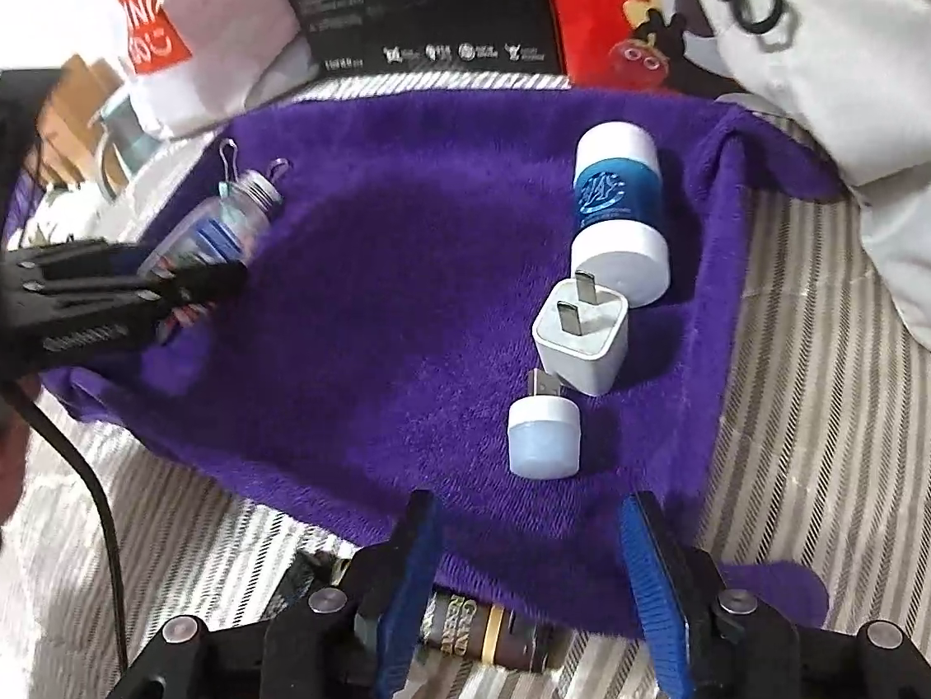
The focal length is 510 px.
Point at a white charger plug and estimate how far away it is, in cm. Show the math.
Location: (579, 332)
Opposite edges: (559, 378), (610, 289)
Apparent span = √((610 - 559)² + (378 - 289)²) = 103 px
True span ≈ 3.4 cm
Depth = focal length × true span / apparent span = 510 × 3.4 / 103 = 16.8 cm
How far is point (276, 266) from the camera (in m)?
0.244
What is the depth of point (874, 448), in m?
0.156
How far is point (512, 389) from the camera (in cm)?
18.7
